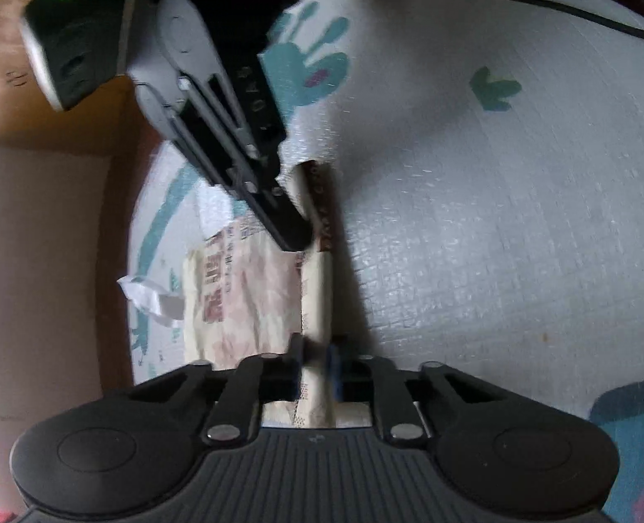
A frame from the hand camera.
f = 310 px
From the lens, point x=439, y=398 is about 7 cm away.
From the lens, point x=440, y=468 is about 5 cm away.
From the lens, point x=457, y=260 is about 14 cm away.
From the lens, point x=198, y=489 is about 4 cm away.
